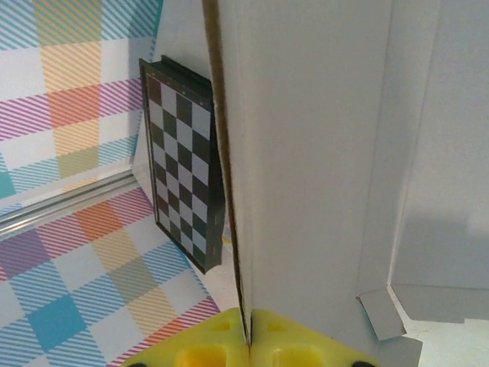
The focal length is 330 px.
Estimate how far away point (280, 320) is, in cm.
8.2
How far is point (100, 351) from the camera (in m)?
0.693
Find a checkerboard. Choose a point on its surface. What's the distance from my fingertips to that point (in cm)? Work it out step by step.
Where the fingertips would meet: at (248, 327), depth ≈ 9.3 cm
Checkerboard: at (178, 100), depth ≈ 47.3 cm
Ahead = object depth - fingertip depth = 47.3 - 9.3 = 38.0 cm
Right of the fingertips ≈ -9.4 cm
Down from the fingertips ≈ -18.1 cm
Distance = √(ahead² + right² + down²) = √(38.0² + (-9.4)² + (-18.1)²) = 43.1 cm
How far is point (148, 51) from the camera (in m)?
0.574
